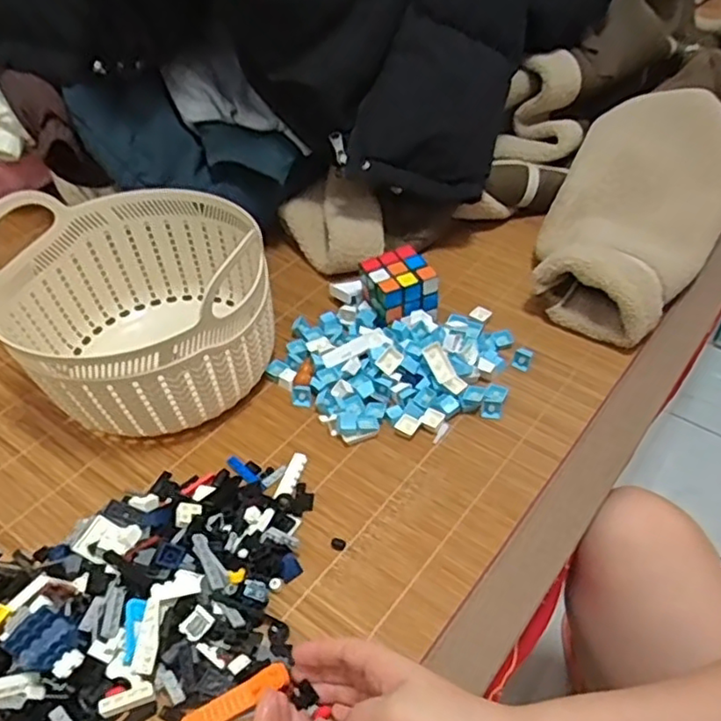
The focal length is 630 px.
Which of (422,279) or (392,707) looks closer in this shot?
(392,707)

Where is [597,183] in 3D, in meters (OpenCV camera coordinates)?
(0.279, -0.205, 0.739)

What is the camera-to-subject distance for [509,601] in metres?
0.452

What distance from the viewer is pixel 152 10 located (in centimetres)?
62.3

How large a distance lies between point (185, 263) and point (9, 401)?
215 millimetres

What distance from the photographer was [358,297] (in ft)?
2.249

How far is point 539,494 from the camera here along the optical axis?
1.676 feet

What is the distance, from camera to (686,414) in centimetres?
113.0

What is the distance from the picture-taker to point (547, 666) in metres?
0.872

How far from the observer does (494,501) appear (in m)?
0.511

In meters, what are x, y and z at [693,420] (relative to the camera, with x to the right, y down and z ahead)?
(0.621, 0.111, 1.122)

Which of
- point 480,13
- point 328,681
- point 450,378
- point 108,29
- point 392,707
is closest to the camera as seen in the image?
point 392,707

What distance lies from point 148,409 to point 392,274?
263mm

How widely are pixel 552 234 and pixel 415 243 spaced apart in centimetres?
15.7

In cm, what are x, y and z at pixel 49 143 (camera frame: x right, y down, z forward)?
(-32.6, -22.7, 73.4)

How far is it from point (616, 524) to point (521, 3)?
62.6 centimetres

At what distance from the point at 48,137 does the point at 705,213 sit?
0.742 m

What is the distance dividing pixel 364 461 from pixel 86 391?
228 millimetres

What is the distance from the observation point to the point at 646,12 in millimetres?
930

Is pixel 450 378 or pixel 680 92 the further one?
pixel 680 92

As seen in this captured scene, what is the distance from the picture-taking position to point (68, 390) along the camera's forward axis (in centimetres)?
52.5

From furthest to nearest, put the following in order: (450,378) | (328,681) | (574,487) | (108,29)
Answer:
1. (108,29)
2. (450,378)
3. (574,487)
4. (328,681)

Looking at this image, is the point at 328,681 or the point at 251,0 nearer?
the point at 328,681
